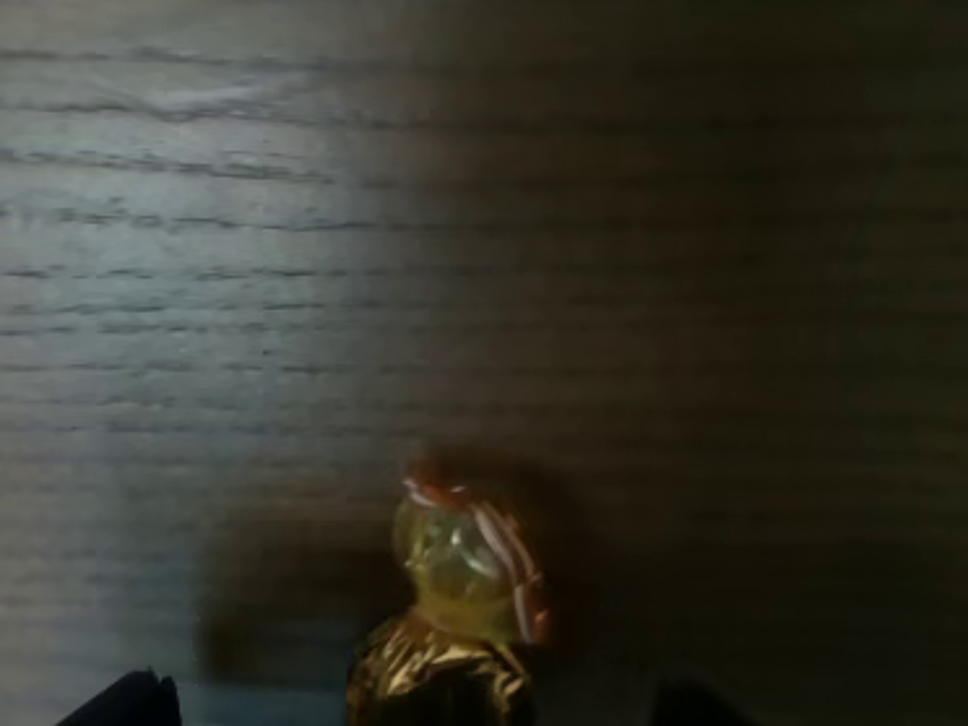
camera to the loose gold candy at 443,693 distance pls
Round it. About 9 centimeters.
